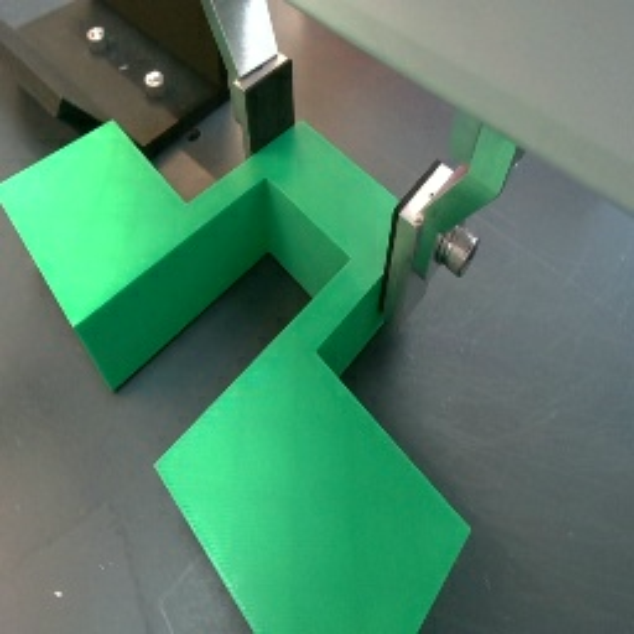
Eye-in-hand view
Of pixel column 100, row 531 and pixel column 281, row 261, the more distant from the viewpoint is pixel column 281, row 261.
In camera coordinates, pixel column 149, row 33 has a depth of 22.0 cm.
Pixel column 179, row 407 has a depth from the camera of 13.3 cm.
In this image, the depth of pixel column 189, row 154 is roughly 19.0 cm.
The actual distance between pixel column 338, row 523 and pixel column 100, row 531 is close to 7.2 cm.
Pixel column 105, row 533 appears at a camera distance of 11.4 cm.
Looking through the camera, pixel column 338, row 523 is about 9.7 cm away.
